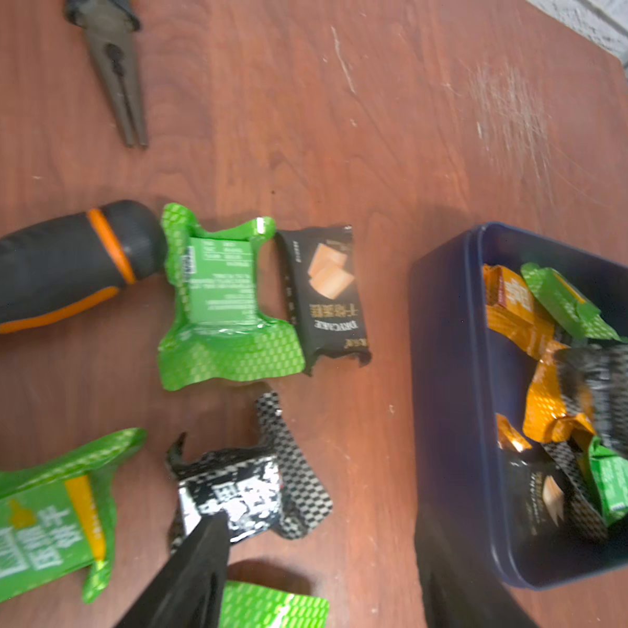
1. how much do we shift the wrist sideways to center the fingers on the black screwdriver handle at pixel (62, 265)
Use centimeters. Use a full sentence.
Lining my fingers up with the black screwdriver handle at pixel (62, 265) takes a sideways move of 9.9 centimeters left.
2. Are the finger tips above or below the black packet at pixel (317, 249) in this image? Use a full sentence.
In the image, the finger tips are below the black packet at pixel (317, 249).
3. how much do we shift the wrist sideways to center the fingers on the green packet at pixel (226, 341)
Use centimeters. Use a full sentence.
Lining my fingers up with the green packet at pixel (226, 341) takes a sideways move of 4.7 centimeters left.
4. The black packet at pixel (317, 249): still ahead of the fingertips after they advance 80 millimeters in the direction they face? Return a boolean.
true
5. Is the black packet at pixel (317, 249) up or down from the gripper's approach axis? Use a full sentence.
To aim directly at the black packet at pixel (317, 249), the end effector must shift, in its own frame, up.
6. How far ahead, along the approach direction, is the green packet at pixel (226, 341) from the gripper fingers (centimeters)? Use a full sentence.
Projected onto the approach axis, the distance from the fingertips to the green packet at pixel (226, 341) comes to 8.3 centimeters.
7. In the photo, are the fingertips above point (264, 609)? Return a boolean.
True.
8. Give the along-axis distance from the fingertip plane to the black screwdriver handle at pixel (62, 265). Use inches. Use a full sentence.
Along the gripper's pointing direction, the black screwdriver handle at pixel (62, 265) lies ahead of the fingertips by 2.6 inches.
